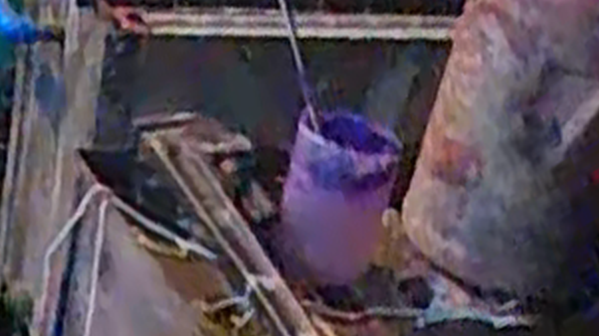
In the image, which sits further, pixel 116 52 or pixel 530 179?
pixel 116 52

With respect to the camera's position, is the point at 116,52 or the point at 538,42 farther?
the point at 116,52

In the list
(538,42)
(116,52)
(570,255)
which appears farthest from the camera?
(116,52)

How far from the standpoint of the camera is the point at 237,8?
139.4 centimetres

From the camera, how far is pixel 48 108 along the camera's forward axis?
142.1 cm

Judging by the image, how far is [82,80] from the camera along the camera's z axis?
1.349 m

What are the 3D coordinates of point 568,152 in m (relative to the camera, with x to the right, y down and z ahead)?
(0.171, -0.011, 0.811)

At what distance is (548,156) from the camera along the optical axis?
805 millimetres

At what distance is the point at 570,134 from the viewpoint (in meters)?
0.804

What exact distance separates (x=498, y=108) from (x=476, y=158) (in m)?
0.036

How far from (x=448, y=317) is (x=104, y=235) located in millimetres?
228

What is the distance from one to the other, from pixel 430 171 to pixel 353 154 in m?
0.077

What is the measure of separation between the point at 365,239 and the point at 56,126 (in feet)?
2.332

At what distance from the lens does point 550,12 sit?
0.766 m

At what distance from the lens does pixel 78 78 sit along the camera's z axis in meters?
1.359

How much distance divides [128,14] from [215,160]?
543 millimetres

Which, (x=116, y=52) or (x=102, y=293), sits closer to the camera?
(x=102, y=293)

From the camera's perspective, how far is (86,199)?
0.806 meters

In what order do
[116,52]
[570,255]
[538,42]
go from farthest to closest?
[116,52] → [570,255] → [538,42]

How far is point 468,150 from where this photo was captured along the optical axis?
0.797 m

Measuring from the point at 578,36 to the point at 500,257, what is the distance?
0.516 ft

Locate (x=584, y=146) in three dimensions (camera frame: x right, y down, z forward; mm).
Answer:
(182, -14, 815)

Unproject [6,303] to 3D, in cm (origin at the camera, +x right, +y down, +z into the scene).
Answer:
(-34.4, 16.0, 143.9)
